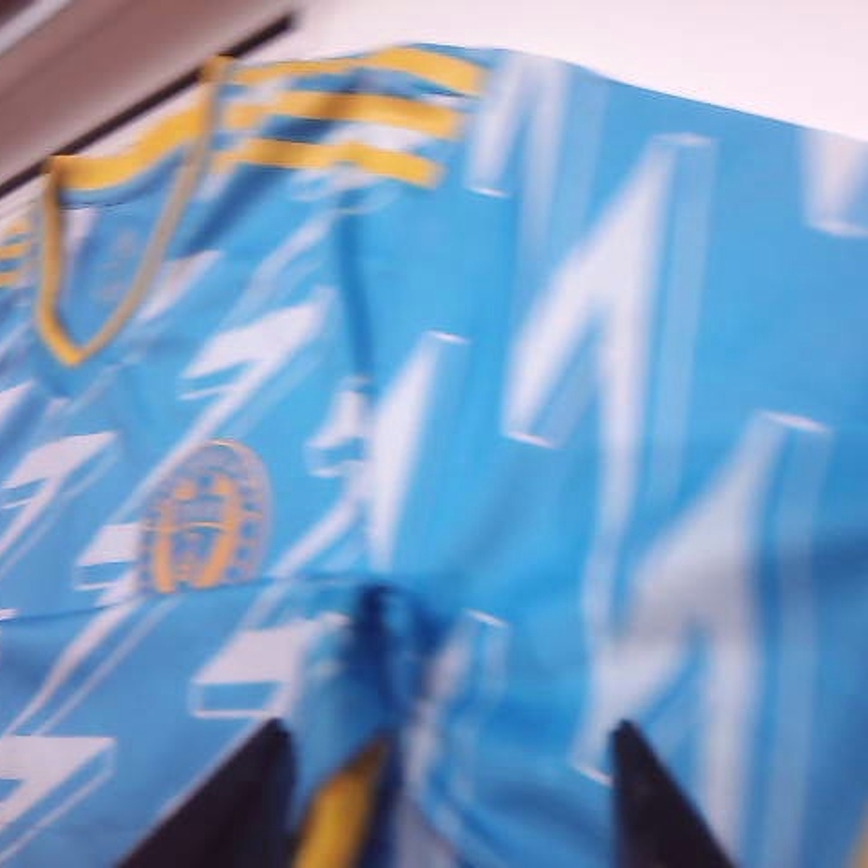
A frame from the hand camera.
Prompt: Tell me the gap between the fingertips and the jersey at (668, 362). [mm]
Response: Approximately 143 millimeters

